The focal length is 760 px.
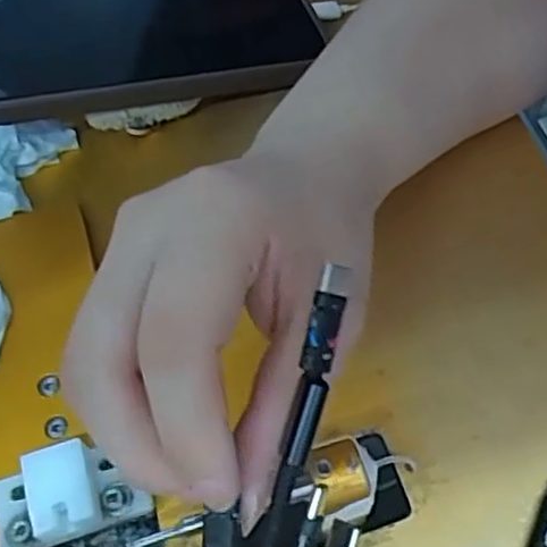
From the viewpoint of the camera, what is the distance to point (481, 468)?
271 mm

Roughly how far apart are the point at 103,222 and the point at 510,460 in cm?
18.5

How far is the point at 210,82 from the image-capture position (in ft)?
1.057

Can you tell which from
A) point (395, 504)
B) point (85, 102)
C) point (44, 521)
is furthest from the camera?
point (85, 102)

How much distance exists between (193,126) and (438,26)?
0.120m

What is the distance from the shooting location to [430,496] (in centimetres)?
26.7

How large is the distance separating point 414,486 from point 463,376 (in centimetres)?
4.5

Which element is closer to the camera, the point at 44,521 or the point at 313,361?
the point at 313,361

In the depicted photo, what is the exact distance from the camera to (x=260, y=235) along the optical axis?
0.175 metres

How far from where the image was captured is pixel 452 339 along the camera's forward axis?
292mm

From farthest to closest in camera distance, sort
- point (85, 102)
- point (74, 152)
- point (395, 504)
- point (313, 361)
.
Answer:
point (74, 152) → point (85, 102) → point (395, 504) → point (313, 361)

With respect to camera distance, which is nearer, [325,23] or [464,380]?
[464,380]

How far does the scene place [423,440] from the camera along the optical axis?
10.82 inches

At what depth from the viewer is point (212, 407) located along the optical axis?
0.532 ft

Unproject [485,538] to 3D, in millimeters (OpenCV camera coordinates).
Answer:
(70, 87, 260)

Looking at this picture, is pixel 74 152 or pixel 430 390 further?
pixel 74 152

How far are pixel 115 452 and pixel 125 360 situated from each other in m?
0.022

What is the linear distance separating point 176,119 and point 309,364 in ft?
0.626

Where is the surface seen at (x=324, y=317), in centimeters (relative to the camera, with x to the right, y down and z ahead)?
(1.2, 1.0, 17.9)

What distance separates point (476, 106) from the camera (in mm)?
284

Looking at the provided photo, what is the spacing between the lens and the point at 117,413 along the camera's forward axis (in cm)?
17.0

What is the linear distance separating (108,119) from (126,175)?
1.13 inches

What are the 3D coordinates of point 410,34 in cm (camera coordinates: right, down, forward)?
(5.0, -8.8, 27.5)
